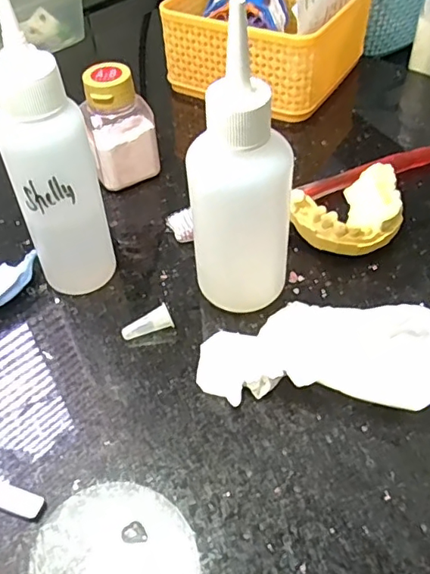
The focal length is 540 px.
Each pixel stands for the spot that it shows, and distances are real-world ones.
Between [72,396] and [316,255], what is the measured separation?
153 mm

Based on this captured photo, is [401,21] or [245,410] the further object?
[401,21]

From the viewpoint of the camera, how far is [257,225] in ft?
0.805

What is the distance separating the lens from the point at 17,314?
289mm

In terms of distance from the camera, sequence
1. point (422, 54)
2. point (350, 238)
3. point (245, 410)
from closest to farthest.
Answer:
point (245, 410), point (350, 238), point (422, 54)

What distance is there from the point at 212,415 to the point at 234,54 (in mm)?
151

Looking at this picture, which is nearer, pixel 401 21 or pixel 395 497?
pixel 395 497

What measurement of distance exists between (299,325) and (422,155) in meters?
0.165

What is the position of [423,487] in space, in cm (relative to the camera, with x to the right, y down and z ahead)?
(8.4, 8.1, 22.0)

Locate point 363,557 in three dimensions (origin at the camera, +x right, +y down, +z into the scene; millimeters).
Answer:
(55, 101, 204)

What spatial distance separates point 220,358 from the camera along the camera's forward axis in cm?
25.2

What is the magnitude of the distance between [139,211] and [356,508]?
0.212 meters

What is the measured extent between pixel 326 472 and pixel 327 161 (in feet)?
0.722

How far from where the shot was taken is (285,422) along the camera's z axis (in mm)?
241

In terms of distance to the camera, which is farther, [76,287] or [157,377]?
[76,287]

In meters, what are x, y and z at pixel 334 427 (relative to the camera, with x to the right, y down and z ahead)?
(0.052, 0.061, 0.239)

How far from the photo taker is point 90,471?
0.230 meters

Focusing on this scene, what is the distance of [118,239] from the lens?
12.85 inches

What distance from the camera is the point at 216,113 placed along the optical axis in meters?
0.212

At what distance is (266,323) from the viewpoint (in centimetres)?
27.5

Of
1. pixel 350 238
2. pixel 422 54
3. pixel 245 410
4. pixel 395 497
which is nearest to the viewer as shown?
pixel 395 497

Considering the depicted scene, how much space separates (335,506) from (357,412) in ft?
0.144

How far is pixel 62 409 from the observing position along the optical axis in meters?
0.251
